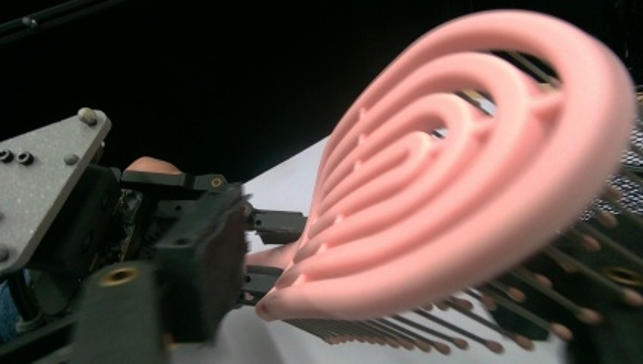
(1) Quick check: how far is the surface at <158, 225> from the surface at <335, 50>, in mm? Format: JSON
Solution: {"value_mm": 1125}
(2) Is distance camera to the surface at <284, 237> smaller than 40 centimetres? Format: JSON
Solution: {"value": true}
